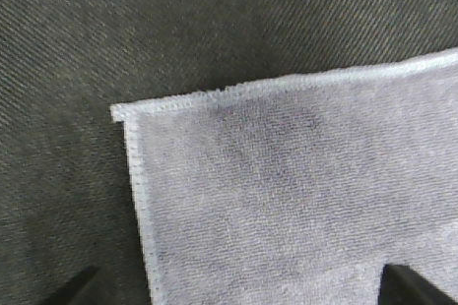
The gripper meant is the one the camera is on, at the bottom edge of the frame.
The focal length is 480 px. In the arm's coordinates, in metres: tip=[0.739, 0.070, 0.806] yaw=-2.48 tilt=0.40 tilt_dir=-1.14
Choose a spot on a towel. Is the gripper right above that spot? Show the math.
Towel: pixel (326, 254)
Where the gripper would land: (223, 257)
Gap right in the picture ≈ 0.042 m
Gap up in the picture ≈ 0.002 m
Picture right, in the arm's axes = (cos(yaw), sin(yaw)) = (cos(-2.48), sin(-2.48)) = (-0.789, -0.614)
Picture up, in the arm's axes = (-sin(yaw), cos(yaw)) = (0.614, -0.789)
Move = gap right · picture right + gap up · picture up = 0.042 · (-0.789, -0.614) + 0.002 · (0.614, -0.789) = (-0.032, -0.027) m
New position = tip + move = (0.739, 0.070) + (-0.032, -0.027) = (0.707, 0.043) m
Length of the move = √((-0.032)² + (-0.027)²) = 0.042 m
Lined up (within 0.02 m)? 0.042 ≥ 0.02, so no
